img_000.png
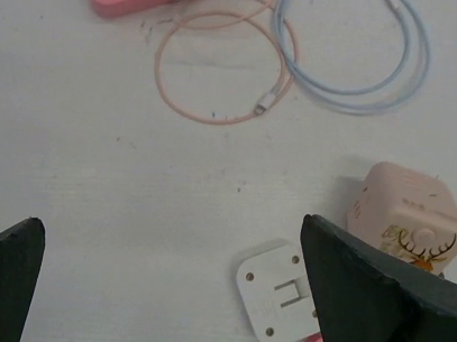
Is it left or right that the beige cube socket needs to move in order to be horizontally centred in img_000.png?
left
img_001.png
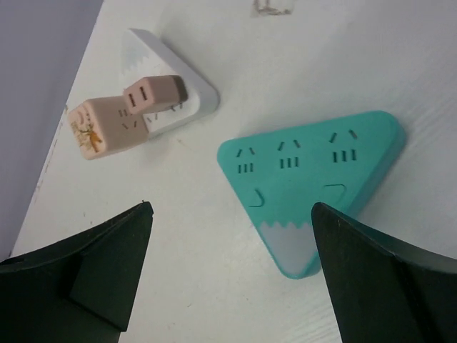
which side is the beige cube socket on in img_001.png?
left
